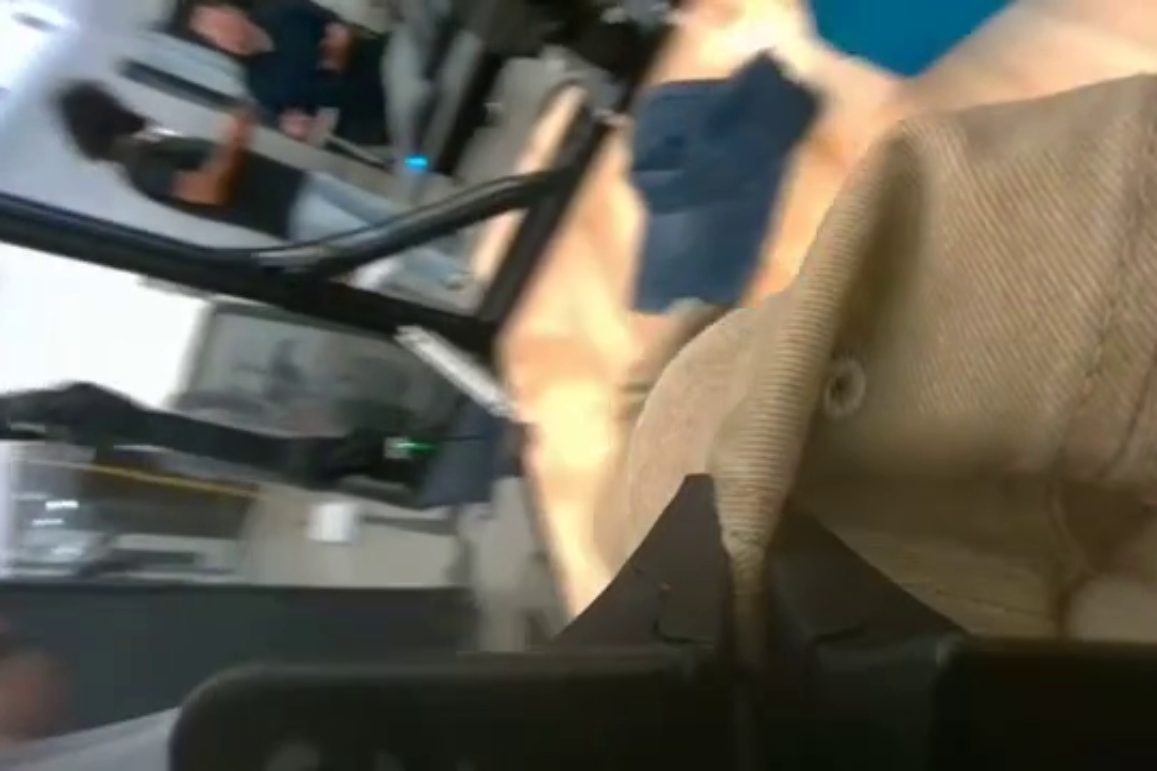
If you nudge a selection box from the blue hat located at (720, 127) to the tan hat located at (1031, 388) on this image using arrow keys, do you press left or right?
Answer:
Right.
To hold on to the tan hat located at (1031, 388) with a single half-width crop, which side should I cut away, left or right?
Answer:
Left.
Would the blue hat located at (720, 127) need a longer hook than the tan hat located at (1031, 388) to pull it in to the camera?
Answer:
Yes.
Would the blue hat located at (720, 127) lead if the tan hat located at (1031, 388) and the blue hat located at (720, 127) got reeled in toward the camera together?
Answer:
No.
